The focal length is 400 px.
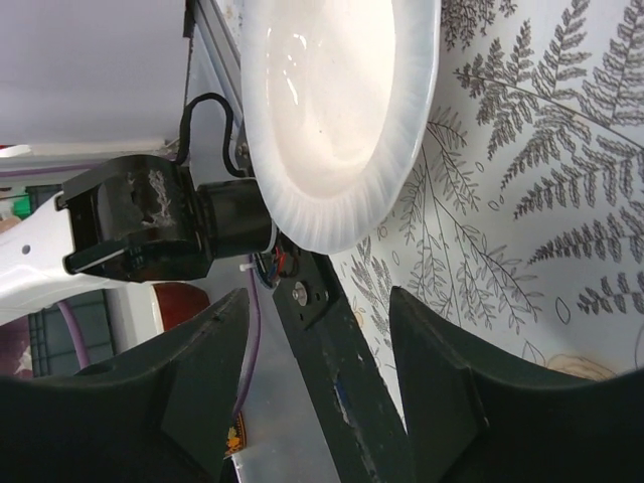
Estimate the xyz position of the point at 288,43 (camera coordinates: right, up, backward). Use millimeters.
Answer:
(-21, 123, -240)

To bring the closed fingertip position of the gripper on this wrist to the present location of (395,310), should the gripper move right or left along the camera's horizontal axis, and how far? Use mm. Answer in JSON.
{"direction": "right", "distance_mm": 27}

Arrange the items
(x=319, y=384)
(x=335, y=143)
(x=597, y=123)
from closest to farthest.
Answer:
1. (x=597, y=123)
2. (x=335, y=143)
3. (x=319, y=384)

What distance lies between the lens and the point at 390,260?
22.0cm

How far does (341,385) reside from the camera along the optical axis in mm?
296

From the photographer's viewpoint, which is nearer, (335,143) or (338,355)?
(335,143)

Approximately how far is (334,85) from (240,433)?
517 mm

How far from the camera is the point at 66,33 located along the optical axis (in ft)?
1.438

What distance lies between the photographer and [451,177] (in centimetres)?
17.4

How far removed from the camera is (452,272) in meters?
0.182

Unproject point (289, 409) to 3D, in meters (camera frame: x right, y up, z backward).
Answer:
(-0.033, -0.164, -0.397)

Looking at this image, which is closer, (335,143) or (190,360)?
(190,360)

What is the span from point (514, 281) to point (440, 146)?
0.218 feet

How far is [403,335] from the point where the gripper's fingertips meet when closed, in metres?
0.038

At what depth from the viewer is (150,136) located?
0.620 m

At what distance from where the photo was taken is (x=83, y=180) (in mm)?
263

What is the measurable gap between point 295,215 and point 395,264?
65 mm

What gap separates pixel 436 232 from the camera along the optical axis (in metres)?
0.187

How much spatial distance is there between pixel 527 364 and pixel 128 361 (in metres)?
0.081

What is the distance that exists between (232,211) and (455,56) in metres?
0.191

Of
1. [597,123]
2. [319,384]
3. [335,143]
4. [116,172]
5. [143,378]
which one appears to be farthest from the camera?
[319,384]

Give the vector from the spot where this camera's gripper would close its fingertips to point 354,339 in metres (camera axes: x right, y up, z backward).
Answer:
(0.024, -0.046, -0.124)

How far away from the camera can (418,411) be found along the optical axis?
105 mm

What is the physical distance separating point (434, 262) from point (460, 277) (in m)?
0.016

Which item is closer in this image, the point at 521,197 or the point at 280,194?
the point at 521,197

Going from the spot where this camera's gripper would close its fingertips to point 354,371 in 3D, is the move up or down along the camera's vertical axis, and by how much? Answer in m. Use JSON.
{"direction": "down", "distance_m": 0.069}

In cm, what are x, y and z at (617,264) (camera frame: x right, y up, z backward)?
(9.2, -0.6, -12.2)
